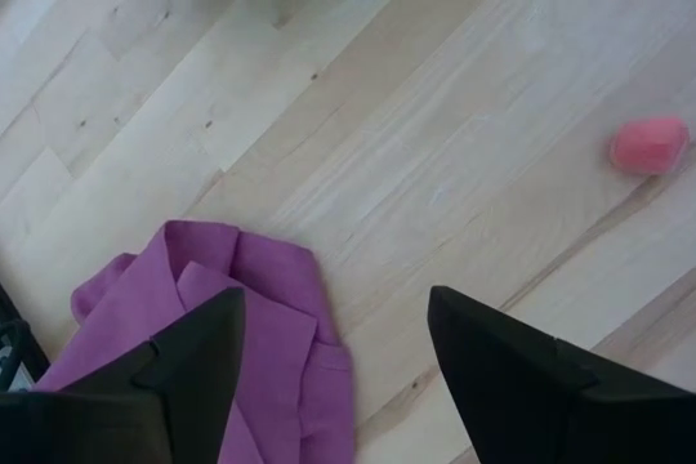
1. Please report the left/right offset of the purple cloth at column 268, row 338 from the gripper.
[A] 3.0 centimeters right
[B] 3.0 centimeters left
B
2. which way in the cam pic up or down so the jaws face the purple cloth at column 268, row 338
[A] up
[B] down
B
3. With 4.7 centimeters more along my pointing direction, would I still be short of the purple cloth at column 268, row 338?
[A] Yes
[B] No
A
